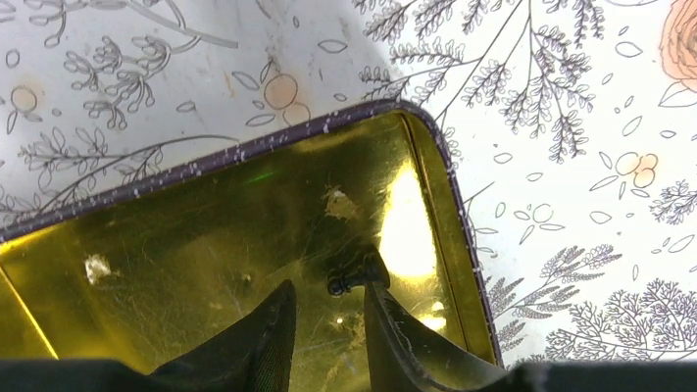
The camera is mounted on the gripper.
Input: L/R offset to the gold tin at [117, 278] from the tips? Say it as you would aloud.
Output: left: eighty-six millimetres
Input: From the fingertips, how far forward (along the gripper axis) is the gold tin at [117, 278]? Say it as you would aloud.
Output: fifteen millimetres
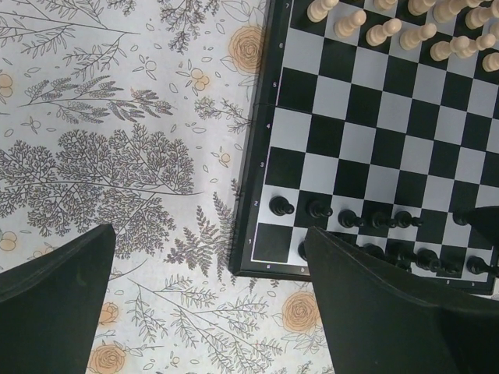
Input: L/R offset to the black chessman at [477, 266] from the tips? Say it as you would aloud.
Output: right: two hundred fifty-six millimetres
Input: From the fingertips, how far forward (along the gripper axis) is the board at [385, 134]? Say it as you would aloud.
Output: one hundred forty-six millimetres
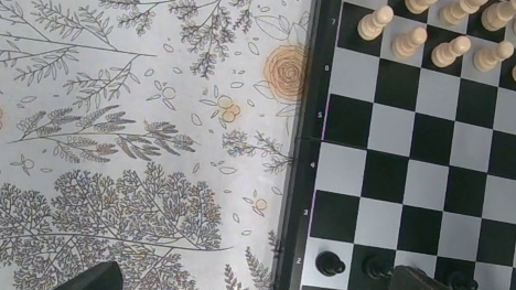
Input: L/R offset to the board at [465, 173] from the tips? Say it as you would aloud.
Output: right: one hundred forty-five millimetres
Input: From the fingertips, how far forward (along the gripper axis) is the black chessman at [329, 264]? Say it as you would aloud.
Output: ninety-three millimetres
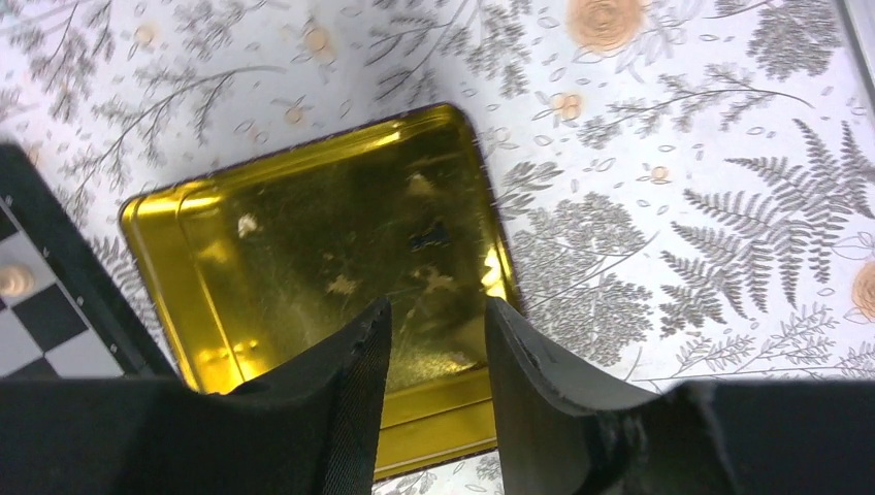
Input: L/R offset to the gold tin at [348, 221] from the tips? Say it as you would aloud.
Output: left: fifty-two millimetres
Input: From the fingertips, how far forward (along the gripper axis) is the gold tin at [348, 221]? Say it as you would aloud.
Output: ninety-four millimetres
